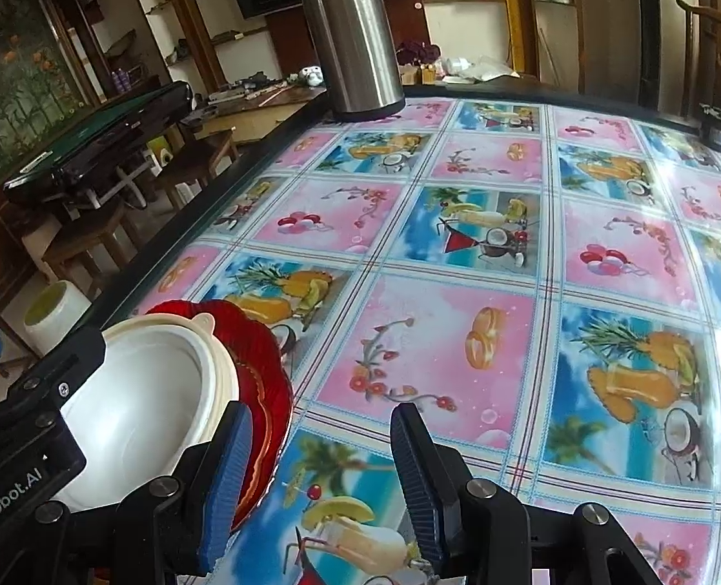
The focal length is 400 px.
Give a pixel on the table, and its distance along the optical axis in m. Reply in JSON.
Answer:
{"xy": [583, 284], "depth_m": 0.275}

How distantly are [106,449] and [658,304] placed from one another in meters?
0.409

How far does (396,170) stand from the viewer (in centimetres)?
45.0

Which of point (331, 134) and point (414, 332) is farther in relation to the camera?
point (331, 134)

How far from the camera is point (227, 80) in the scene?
8.669 feet

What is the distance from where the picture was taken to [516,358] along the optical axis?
0.802ft

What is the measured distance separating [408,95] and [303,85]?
2.032 m

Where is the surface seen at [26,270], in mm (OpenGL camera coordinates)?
(-2346, 205, -2094)

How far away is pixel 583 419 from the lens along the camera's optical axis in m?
0.204

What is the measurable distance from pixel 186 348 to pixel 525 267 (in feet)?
0.827

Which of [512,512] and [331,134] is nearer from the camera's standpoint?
[512,512]

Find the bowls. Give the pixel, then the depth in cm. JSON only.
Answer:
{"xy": [144, 407], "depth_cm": 22.3}

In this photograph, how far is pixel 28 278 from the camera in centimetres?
210.8

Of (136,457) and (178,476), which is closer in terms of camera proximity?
(178,476)

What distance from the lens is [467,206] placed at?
0.371m

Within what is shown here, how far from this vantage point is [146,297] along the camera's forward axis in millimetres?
354

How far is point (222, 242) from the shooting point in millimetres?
397

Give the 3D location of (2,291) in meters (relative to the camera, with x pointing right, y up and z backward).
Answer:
(-2.452, 0.057, -1.923)

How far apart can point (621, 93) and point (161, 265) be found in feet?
7.817
